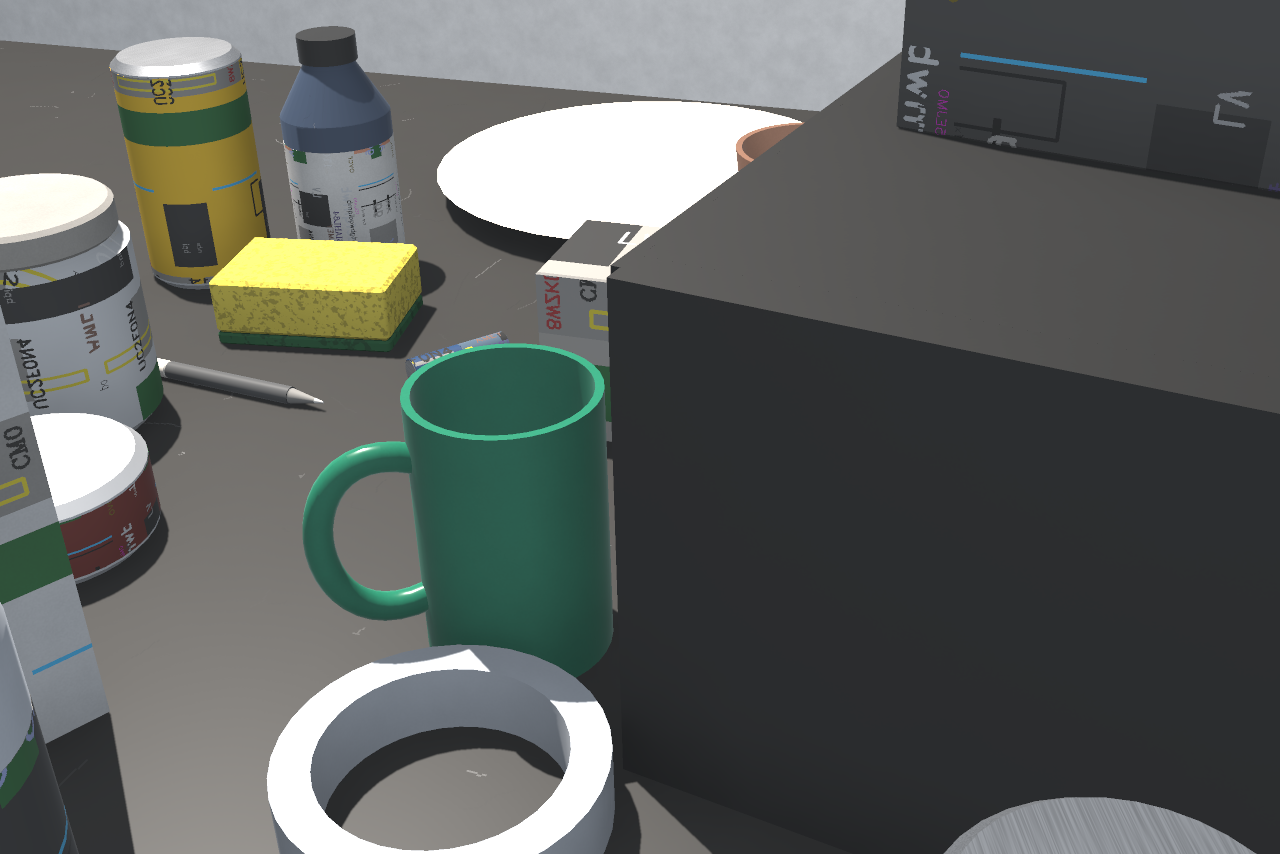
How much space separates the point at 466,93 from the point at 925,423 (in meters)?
0.81

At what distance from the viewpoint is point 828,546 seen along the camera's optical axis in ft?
1.19

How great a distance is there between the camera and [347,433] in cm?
62.6

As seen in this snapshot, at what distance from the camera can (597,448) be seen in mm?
448

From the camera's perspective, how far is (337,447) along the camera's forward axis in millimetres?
615

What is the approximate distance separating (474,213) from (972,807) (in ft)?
1.71

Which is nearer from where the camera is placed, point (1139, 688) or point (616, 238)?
point (1139, 688)

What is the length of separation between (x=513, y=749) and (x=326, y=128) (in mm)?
384

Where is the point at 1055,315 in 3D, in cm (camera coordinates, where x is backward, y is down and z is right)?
(-33.3, -2.6, 9.9)

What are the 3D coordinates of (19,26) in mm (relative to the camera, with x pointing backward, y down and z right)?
(-4446, -1268, -1964)

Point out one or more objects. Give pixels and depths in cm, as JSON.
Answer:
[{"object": "plate", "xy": [598, 164], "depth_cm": 91.7}]

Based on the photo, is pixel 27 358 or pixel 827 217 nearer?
pixel 827 217

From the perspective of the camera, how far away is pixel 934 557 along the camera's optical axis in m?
0.35

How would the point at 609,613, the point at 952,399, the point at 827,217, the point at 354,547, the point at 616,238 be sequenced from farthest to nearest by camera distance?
the point at 616,238, the point at 354,547, the point at 609,613, the point at 827,217, the point at 952,399

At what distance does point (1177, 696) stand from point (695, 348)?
142 millimetres

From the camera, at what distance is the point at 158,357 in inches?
27.36

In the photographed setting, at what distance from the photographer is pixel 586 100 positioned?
1.05 meters

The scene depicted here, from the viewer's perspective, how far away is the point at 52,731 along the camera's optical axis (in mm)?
454
